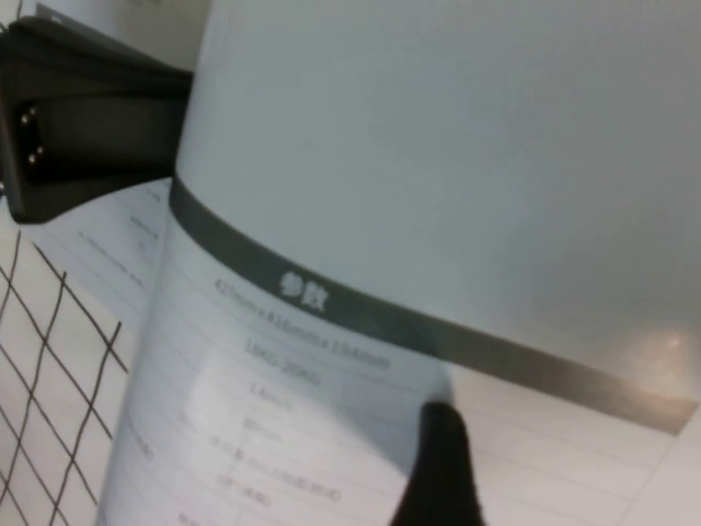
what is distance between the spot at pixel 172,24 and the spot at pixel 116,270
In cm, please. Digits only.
10.2
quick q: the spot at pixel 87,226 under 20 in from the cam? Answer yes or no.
Yes.
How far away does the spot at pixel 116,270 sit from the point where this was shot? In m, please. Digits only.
0.274
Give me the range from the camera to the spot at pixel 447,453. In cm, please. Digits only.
9.6
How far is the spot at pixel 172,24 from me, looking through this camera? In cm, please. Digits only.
22.6
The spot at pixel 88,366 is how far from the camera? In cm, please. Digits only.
33.1
